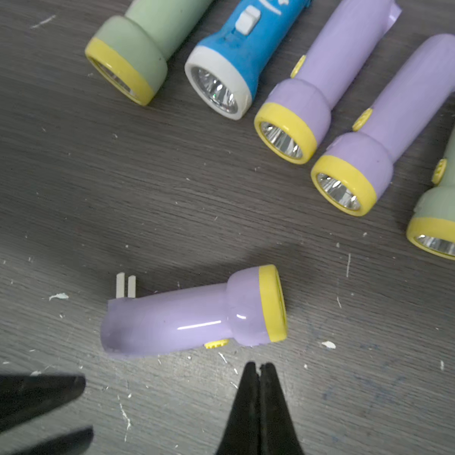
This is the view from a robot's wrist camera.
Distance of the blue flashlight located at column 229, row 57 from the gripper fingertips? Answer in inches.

6.3 in.

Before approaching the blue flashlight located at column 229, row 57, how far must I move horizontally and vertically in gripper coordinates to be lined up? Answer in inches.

Left by 0.9 in / up by 4.2 in.

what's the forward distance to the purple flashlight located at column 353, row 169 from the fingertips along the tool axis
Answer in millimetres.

82 mm.

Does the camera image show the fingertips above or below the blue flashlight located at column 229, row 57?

Below.

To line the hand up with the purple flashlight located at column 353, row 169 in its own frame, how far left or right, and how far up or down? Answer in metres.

Right by 0.049 m / up by 0.052 m.

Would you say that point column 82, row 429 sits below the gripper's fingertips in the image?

Yes.

